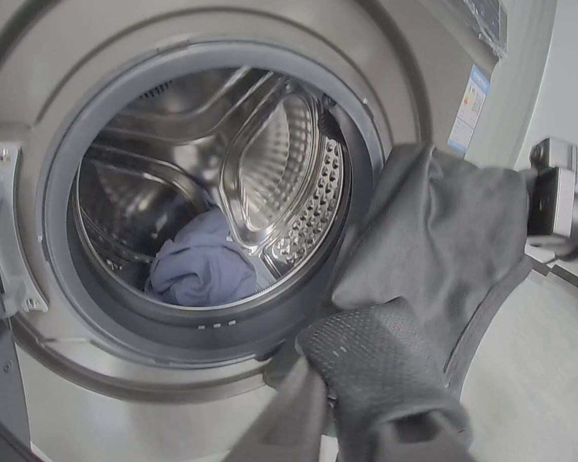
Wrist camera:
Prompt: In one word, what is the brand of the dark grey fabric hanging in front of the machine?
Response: Unknown

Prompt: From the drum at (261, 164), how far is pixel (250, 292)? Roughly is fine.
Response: 26 cm

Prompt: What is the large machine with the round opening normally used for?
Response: Washing clothes

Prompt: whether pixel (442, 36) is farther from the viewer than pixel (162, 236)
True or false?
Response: False

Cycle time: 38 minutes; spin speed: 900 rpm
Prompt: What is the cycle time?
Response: 38 minutes

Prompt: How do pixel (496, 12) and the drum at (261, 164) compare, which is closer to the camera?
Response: Pixel (496, 12)

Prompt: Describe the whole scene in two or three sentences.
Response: A silver front-loading washing machine is open, with a crumpled bluish-purple cloth lying inside its shiny metal drum. In front of it, on the right, dark grey fabric hangs near the opening. Gripper fingers reach in from the bottom of the view, and a sticker is visible on the machine's upper right.

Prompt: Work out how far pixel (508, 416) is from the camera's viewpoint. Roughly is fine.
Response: 49 cm

